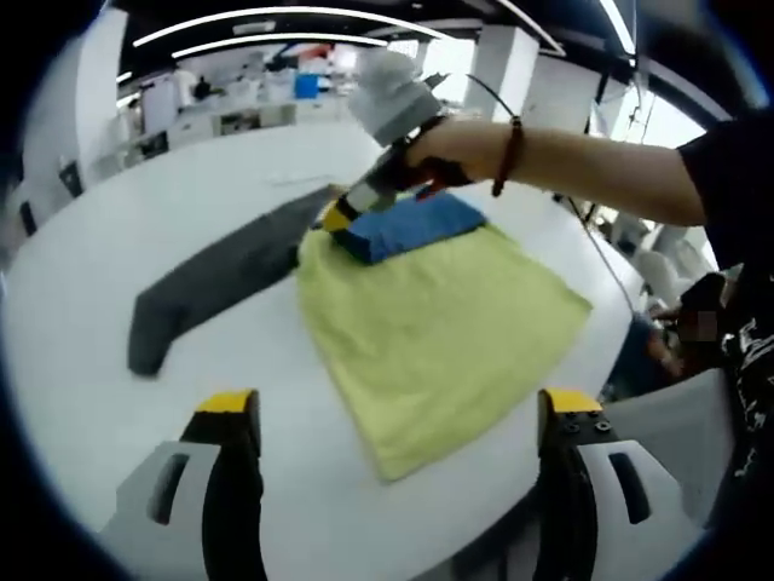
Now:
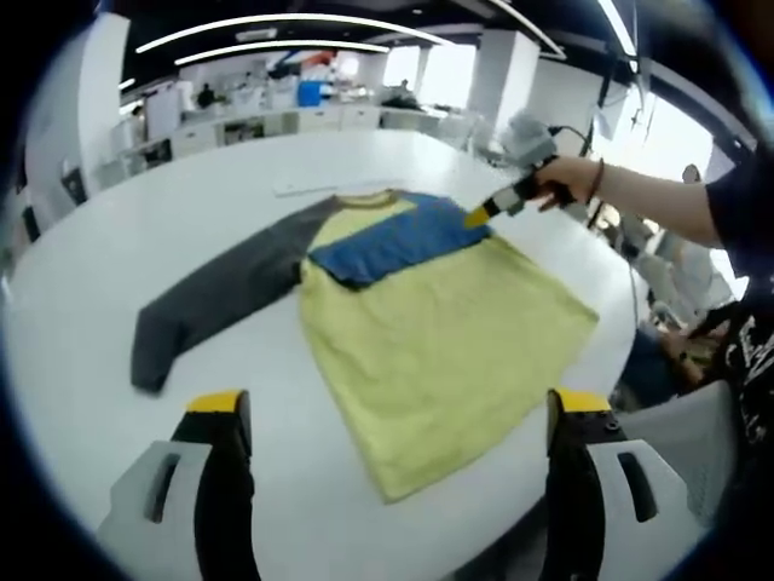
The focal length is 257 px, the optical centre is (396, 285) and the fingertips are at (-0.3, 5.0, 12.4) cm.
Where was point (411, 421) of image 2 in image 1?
[408, 402]
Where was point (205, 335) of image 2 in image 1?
[203, 318]
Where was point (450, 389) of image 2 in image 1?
[446, 371]
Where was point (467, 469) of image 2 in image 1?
[464, 450]
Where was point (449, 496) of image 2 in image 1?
[446, 478]
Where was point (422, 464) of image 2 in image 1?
[420, 445]
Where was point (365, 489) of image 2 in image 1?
[364, 470]
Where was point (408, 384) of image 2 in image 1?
[404, 366]
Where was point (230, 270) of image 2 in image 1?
[228, 255]
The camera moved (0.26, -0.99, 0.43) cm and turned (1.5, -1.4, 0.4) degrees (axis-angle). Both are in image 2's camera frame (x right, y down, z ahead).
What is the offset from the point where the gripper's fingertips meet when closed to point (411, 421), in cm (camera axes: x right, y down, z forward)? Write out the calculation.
Same point in image 1: (408, 402)
Lens distortion: too large to triangulate
Depth by eye ~ 18.5 cm
Right of the camera ~ 1.2 cm
Down from the camera ~ 10.9 cm
Offset = (right, down, depth) - fingertips = (1.2, 10.9, 18.5) - (-0.3, 5.0, 12.4) = (1.5, 5.9, 6.1) cm
Between the fingers? no
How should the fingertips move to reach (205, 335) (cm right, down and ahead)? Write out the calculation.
Same point in image 1: (203, 318)
Lens distortion: too large to triangulate
Depth by eye ~ 20.1 cm
Right of the camera ~ -19.1 cm
Down from the camera ~ 5.0 cm
Offset = (right, down, depth) - fingertips = (-19.1, 5.0, 20.1) - (-0.3, 5.0, 12.4) = (-18.8, 0.0, 7.7) cm
Between the fingers? no
